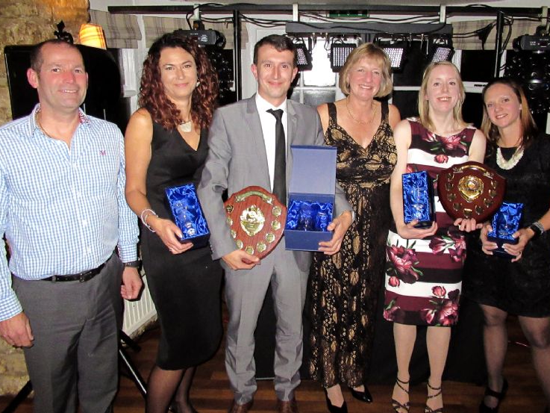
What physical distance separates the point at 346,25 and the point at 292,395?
4.09 m

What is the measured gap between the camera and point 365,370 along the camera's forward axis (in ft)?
7.94

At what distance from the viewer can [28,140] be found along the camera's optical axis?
1.57 meters

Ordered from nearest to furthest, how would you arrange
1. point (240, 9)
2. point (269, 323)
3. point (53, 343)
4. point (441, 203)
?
point (53, 343)
point (441, 203)
point (269, 323)
point (240, 9)

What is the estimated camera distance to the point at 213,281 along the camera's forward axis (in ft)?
6.67

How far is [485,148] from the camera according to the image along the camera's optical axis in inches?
86.3

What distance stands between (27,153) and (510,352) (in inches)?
126

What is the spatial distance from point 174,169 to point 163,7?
2.71 metres

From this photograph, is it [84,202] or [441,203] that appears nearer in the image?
[84,202]

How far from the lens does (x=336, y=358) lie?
2.36 metres

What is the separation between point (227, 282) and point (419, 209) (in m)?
0.93

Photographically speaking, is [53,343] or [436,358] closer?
[53,343]

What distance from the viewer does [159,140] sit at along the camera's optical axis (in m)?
1.84

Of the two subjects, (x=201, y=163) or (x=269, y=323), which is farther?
(x=269, y=323)

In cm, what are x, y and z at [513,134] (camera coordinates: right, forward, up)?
(117, 215, 35)

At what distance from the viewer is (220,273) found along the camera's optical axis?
2.07 metres

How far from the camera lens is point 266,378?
2702mm

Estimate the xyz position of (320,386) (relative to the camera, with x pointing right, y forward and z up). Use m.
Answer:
(0.28, 2.71, -1.11)

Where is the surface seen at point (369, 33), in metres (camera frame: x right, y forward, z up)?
(1.05, 4.86, 1.91)

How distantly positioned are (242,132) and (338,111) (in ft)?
1.95

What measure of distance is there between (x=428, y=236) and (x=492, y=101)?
2.39 feet

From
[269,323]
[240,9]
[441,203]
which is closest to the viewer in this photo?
[441,203]

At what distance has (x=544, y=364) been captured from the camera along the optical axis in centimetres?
219
